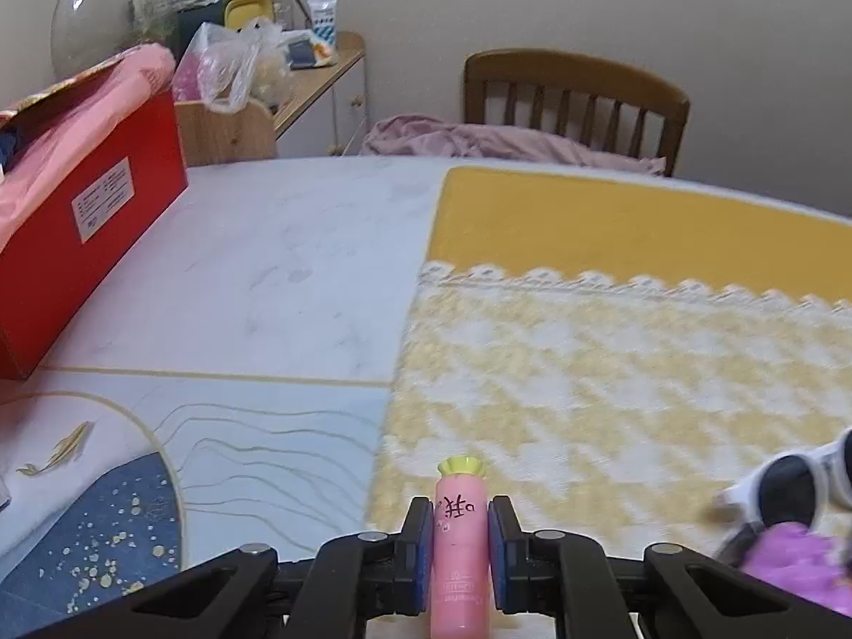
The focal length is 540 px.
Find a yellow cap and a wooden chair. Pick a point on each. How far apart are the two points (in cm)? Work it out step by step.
Yellow cap: pixel (460, 465), depth ≈ 14.7 cm
Wooden chair: pixel (572, 95), depth ≈ 95.7 cm
Difference across the image ≈ 64.4 cm
Depth difference = 95.7 − 14.7 = 81.0 cm
Straight-line distance = √(difference across the image² + depth difference²) = √(64.4² + 81.0²) = 103.5 cm
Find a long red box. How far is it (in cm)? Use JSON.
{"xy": [55, 249], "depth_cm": 27.6}
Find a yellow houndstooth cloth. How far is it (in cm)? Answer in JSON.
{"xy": [608, 393], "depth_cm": 26.5}
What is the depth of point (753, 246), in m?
0.392
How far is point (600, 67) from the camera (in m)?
0.877
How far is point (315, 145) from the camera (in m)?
0.659
